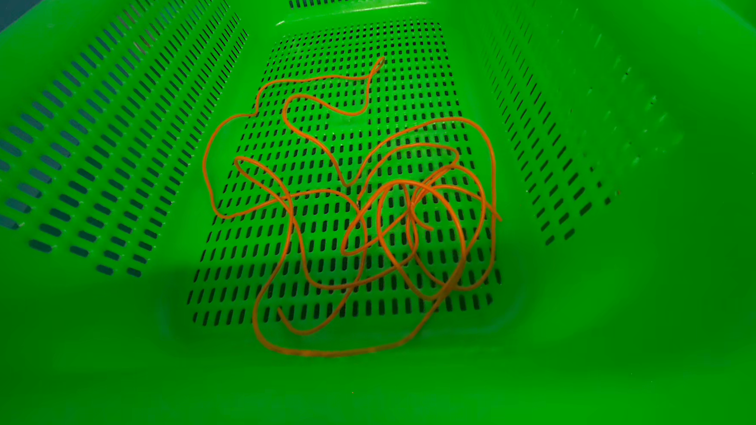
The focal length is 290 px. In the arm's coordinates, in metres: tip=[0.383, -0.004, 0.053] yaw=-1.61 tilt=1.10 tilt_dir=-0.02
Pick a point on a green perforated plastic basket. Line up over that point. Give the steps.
Green perforated plastic basket: pixel (96, 209)
Spot straight below the gripper: (393, 387)
Error right in the image ≈ -0.141 m
Error up in the image ≈ 0.066 m
Image right, in the arm's axes = (cos(yaw), sin(yaw)) = (cos(-1.61), sin(-1.61)) = (-0.039, -0.999)
Image up, in the arm's axes = (-sin(yaw), cos(yaw)) = (0.999, -0.039)
Move = error right × image right + error up × image up = -0.141 × (-0.039, -0.999) + 0.066 × (0.999, -0.039) = (0.071, 0.138) m
Goal = tip + move = (0.383, -0.004) + (0.071, 0.138) = (0.454, 0.134) m
Length of the move = √(0.071² + 0.138²) = 0.155 m
Lined up already (within 0.02 m)? 0.155 ≥ 0.02, so no
